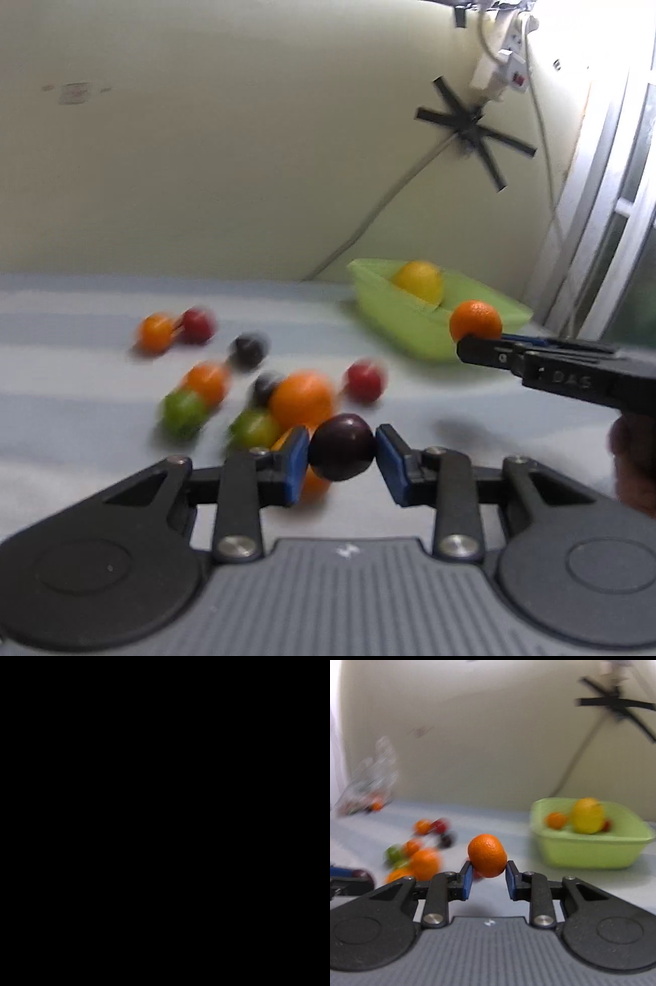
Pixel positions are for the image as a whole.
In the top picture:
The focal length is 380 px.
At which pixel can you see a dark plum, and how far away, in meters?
[341, 446], 0.132 meters

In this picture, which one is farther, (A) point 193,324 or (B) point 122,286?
(B) point 122,286

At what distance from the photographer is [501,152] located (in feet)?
1.598

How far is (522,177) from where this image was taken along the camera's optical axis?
524 millimetres

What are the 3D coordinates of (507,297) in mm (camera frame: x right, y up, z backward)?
(337, 62, -652)

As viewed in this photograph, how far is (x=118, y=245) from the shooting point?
0.392 meters

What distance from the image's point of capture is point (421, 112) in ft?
1.389

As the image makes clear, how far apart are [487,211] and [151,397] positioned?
532 mm

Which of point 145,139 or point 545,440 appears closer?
point 545,440

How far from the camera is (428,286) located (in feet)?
1.394

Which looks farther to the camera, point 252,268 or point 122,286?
point 252,268

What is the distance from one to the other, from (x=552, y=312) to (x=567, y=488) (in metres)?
0.681

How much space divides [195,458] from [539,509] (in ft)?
0.620

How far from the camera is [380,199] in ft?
1.560

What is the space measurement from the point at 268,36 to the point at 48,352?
1.262 ft

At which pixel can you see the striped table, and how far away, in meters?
[62, 454], 0.172 meters

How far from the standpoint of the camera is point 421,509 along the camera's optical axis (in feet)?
0.655

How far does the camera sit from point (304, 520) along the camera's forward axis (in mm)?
180

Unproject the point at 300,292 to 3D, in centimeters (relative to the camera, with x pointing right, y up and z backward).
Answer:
(-3.3, 4.5, -46.5)
